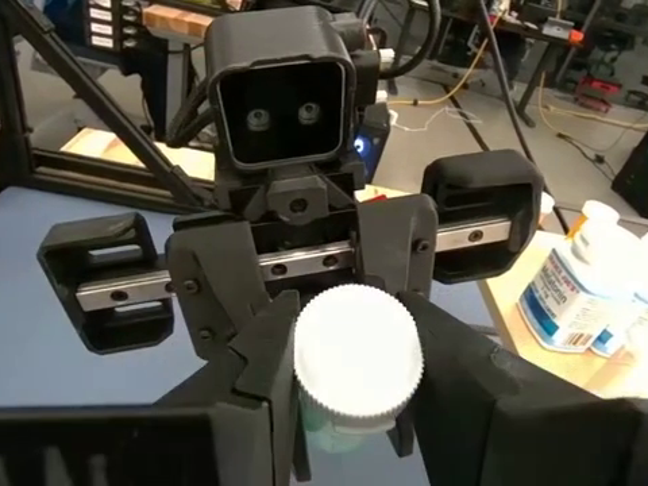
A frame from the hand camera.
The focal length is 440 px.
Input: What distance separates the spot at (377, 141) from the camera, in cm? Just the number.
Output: 202.2
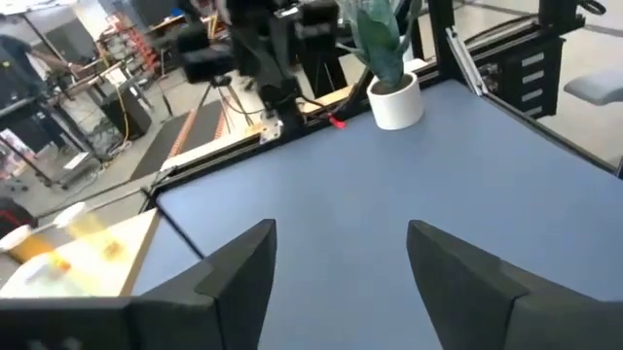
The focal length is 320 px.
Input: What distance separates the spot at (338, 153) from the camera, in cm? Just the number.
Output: 60.4
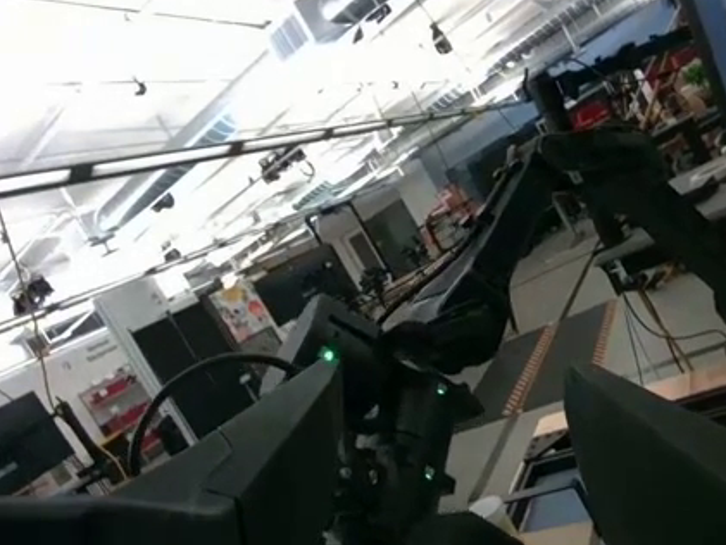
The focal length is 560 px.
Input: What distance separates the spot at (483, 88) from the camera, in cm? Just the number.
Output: 478.3
